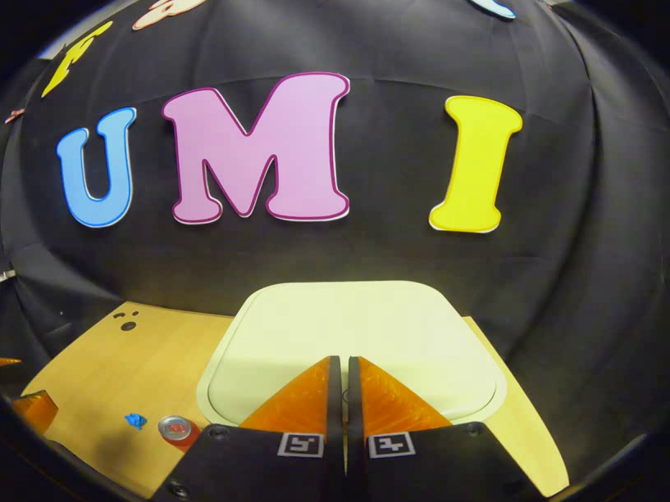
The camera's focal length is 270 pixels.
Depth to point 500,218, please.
It's 17.6 in away.
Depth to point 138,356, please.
It's 17.7 in away.
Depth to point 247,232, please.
It's 19.2 in away.
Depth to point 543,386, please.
It's 18.0 in away.
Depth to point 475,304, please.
It's 21.9 in away.
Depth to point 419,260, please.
It's 19.8 in away.
